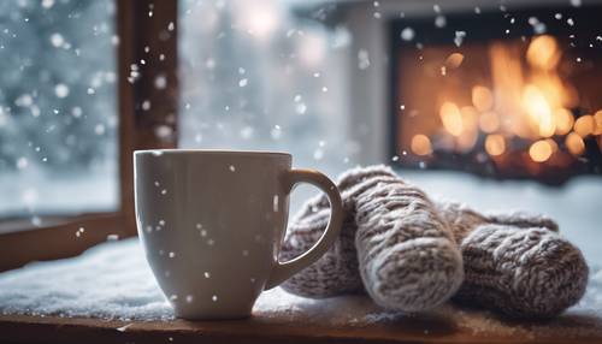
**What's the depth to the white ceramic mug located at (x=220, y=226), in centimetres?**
55.3 cm

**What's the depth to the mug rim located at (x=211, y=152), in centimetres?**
54.9 cm

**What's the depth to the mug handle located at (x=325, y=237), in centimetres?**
58.3 cm

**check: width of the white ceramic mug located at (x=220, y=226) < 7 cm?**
no

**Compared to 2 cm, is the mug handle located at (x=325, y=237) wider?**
yes

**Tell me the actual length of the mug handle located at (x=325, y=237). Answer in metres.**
0.068 m

